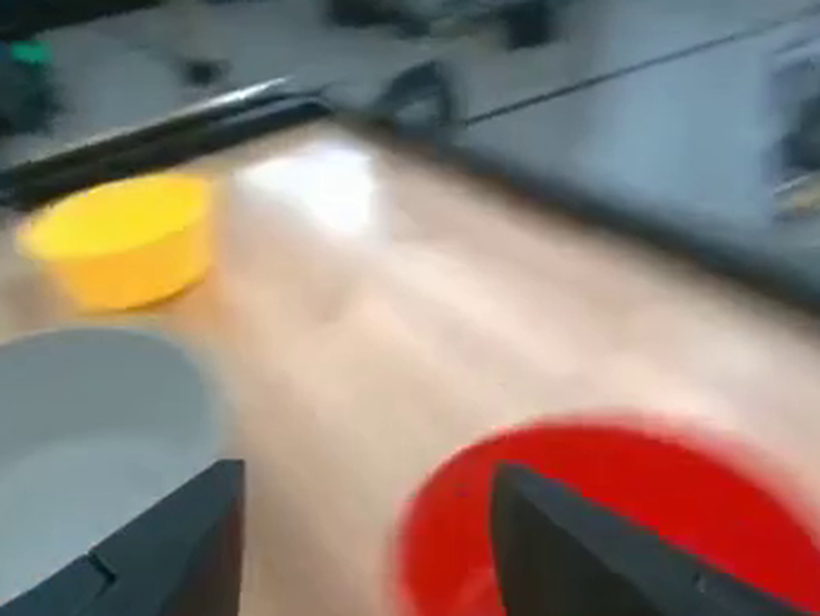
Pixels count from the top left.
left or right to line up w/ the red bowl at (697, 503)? right
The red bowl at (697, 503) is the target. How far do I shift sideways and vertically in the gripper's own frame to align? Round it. 11 centimeters right / 7 centimeters down
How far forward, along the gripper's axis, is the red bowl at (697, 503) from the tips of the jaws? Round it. 12 centimeters
